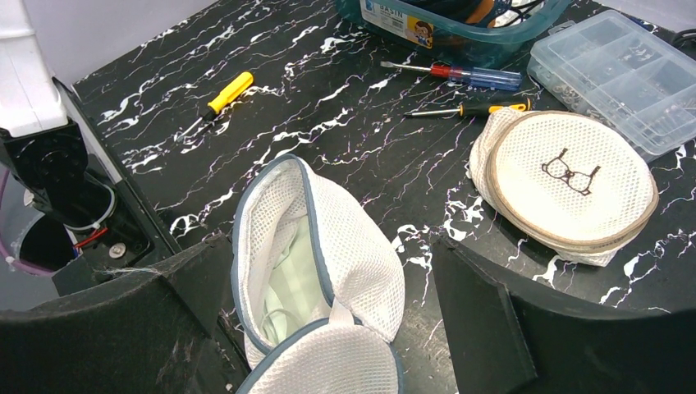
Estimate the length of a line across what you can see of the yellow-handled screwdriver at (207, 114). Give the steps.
Actual span ≈ 14.5 cm
Edges: (179, 141), (251, 74)
Span in pixels = √((251 - 179)² + (141 - 74)²) = 98 px
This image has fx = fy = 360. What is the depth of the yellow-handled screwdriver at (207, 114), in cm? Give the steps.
Distance from the camera = focal length × actual span / span in pixels = 360 × 14.5 / 98 = 53.3 cm
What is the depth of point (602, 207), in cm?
36.7
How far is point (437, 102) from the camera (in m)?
0.487
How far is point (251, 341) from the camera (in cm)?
23.9
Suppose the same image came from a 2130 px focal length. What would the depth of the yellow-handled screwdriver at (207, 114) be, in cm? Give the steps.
Distance from the camera = focal length × actual span / span in pixels = 2130 × 14.5 / 98 = 315.2 cm
